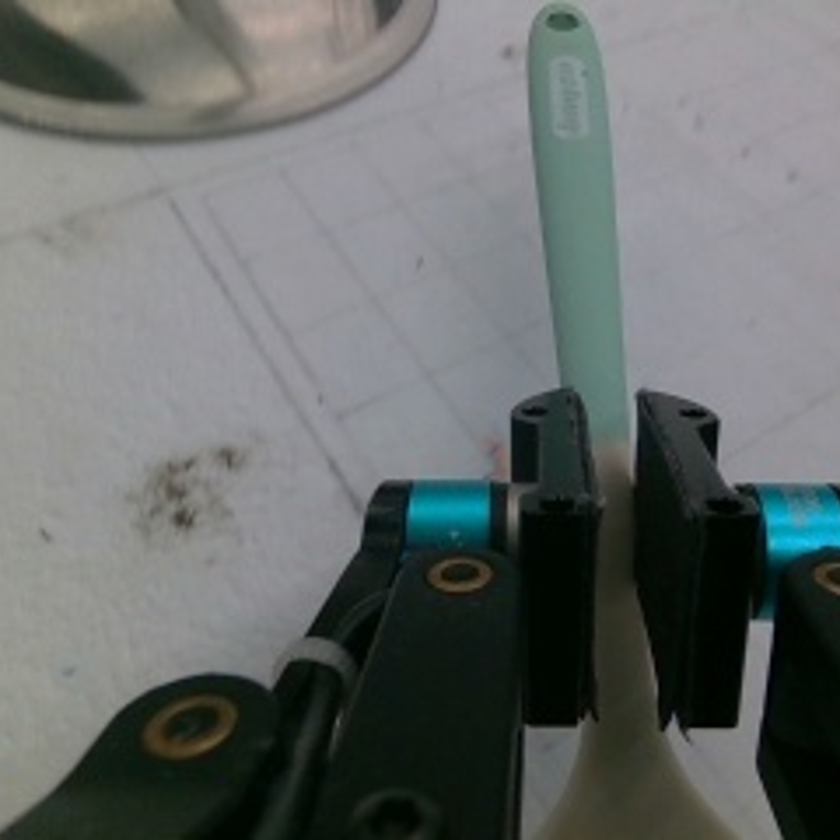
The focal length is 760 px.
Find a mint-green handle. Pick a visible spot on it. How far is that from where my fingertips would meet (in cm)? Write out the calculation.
Where the fingertips would meet: pixel (600, 470), depth ~ 11.4 cm
Mint-green handle: pixel (568, 89), depth ~ 14.2 cm
Ahead = object depth - fingertip depth = 14.2 - 11.4 = 2.8 cm
Right of the fingertips ~ -0.3 cm
Down from the fingertips ~ -7.0 cm
Straight-line distance = sqrt(ahead**2 + right**2 + down**2) = sqrt(2.8**2 + (-0.3)**2 + (-7.0)**2) = 7.5 cm
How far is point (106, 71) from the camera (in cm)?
19.4
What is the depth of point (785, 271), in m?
0.184
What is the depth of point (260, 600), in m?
0.128
